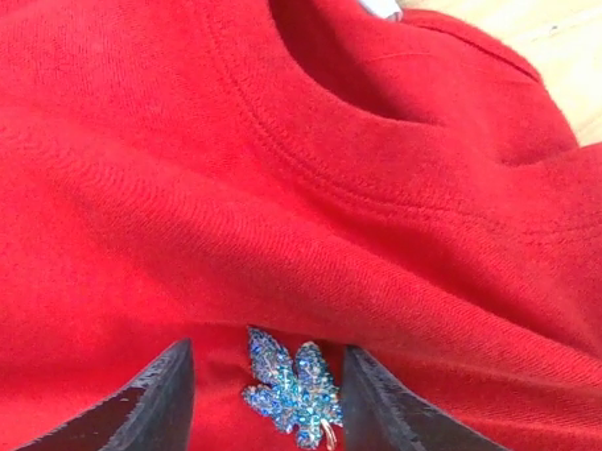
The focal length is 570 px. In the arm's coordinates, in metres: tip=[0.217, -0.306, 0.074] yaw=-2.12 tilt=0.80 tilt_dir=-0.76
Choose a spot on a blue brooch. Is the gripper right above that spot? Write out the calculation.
Blue brooch: at (295, 397)
Spot straight below the gripper: (253, 343)
Gap right in the picture ≈ 0.012 m
Gap up in the picture ≈ -0.016 m
Picture right, in the arm's axes = (cos(yaw), sin(yaw)) = (cos(-2.12), sin(-2.12)) = (-0.522, -0.853)
Picture up, in the arm's axes = (-sin(yaw), cos(yaw)) = (0.853, -0.522)
Move = gap right × picture right + gap up × picture up = 0.012 × (-0.522, -0.853) + (-0.016) × (0.853, -0.522) = (-0.020, -0.002) m
Goal = tip + move = (0.217, -0.306) + (-0.020, -0.002) = (0.197, -0.308) m
Distance to move = √((-0.020)² + (-0.002)²) = 0.02010 m
Lined up (within 0.02 m)? 0.02010 ≥ 0.02, so no
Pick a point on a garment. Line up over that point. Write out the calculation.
Garment: at (57, 166)
Spot straight below the gripper: (253, 343)
Gap right in the picture ≈ -0.055 m
Gap up in the picture ≈ 0.050 m
Picture right, in the arm's axes = (cos(yaw), sin(yaw)) = (cos(-2.12), sin(-2.12)) = (-0.522, -0.853)
Picture up, in the arm's axes = (-sin(yaw), cos(yaw)) = (0.853, -0.522)
Move = gap right × picture right + gap up × picture up = -0.055 × (-0.522, -0.853) + 0.050 × (0.853, -0.522) = (0.071, 0.021) m
Goal = tip + move = (0.217, -0.306) + (0.071, 0.021) = (0.288, -0.285) m
Distance to move = √(0.071² + 0.021²) = 0.074 m
Lined up before moving (within 0.02 m)? 0.074 ≥ 0.02, so no
